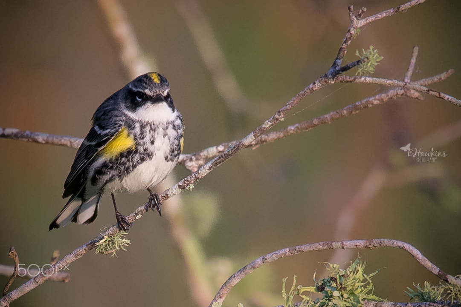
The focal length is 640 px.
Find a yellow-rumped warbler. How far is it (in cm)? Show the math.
Pixel: (124, 150)
Opposite edges: (51, 228), (169, 85)
Apparent size = sqrt((169 - 51)^2 + (228 - 85)^2) = 185 px
Actual size: about 11.6 cm
Distance from the camera = focal length * actual size / apparent size = 640 * 11.6 / 185 = 40.1 cm
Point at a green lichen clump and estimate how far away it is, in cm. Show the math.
Pixel: (112, 243)
Opposite edges: (95, 250), (127, 233)
Apparent size = sqrt((127 - 95)^2 + (250 - 233)^2) = 36 px
Actual size: about 2.1 cm
Distance from the camera = focal length * actual size / apparent size = 640 * 2.1 / 36 = 37.3 cm
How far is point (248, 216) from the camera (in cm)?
45.7
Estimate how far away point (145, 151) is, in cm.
38.8
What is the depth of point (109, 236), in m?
0.369
